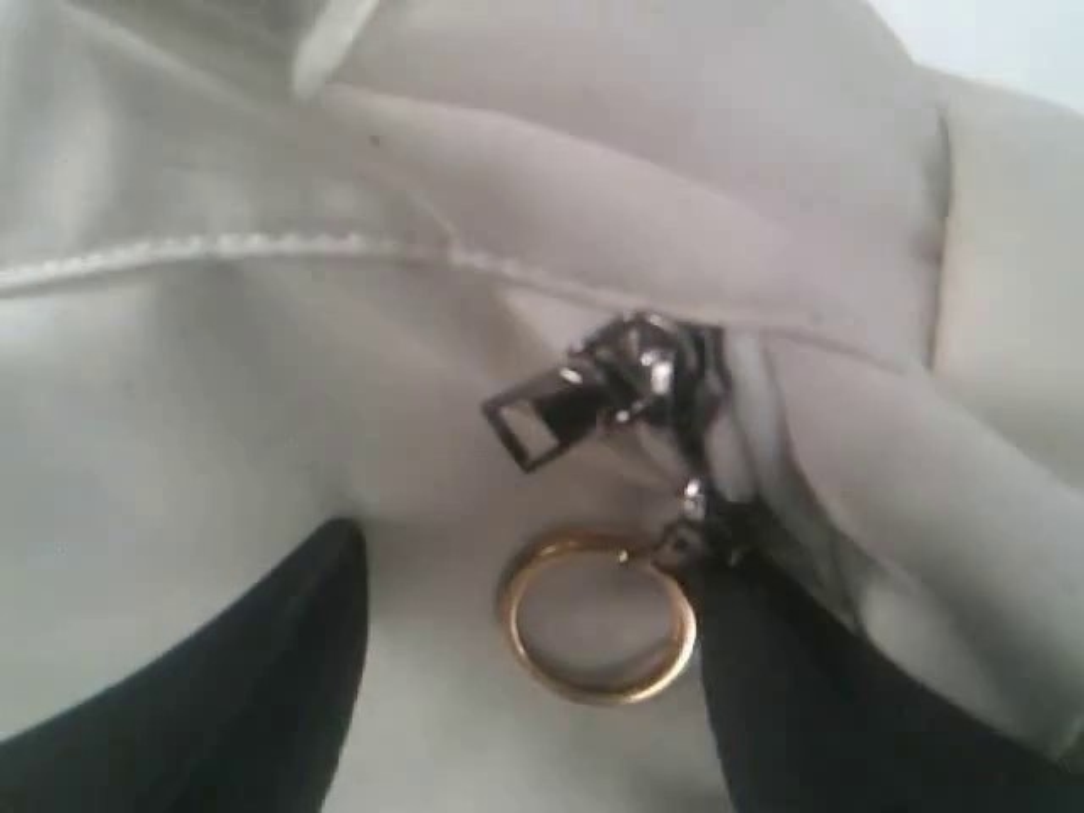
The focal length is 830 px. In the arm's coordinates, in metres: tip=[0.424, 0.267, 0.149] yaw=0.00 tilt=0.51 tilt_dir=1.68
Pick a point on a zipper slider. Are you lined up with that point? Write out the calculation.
Zipper slider: at (610, 398)
Going straight down, the gripper lands at: (536, 595)
Error right in the picture ≈ 0.009 m
Error up in the picture ≈ 0.025 m
Picture right, in the arm's axes = (cos(yaw), sin(yaw)) = (cos(0.00), sin(0.00)) = (1.000, 0.000)
Picture up, in the arm's axes = (-sin(yaw), cos(yaw)) = (0.000, 1.000)
Move = error right × picture right + error up × picture up = 0.009 × (1.000, 0.000) + 0.025 × (0.000, 1.000) = (0.009, 0.025) m
New position = tip + move = (0.424, 0.267) + (0.009, 0.025) = (0.433, 0.292) m
Distance to move = √(0.009² + 0.025²) = 0.027 m
Lined up (within 0.02 m)? 0.027 ≥ 0.02, so no
